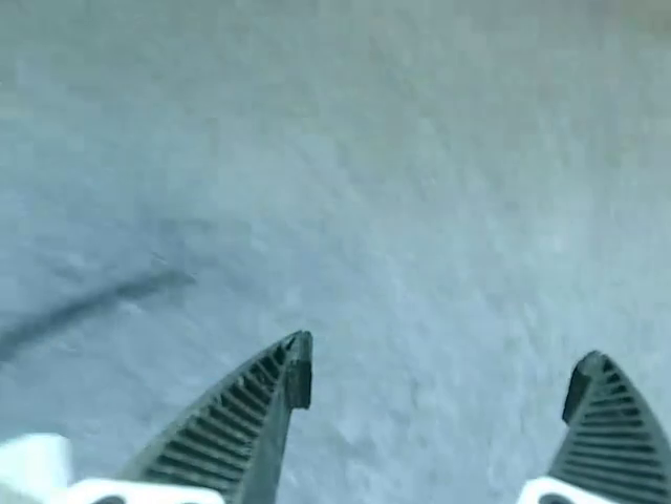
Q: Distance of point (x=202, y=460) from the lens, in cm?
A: approximately 8.2 cm
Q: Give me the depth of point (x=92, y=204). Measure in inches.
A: approximately 10.0 in
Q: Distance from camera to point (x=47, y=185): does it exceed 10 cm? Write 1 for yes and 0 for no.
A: 1
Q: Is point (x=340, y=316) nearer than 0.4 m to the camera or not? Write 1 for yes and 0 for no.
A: 1
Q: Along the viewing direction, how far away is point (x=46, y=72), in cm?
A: approximately 28.1 cm
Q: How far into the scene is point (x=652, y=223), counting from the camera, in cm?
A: approximately 27.3 cm
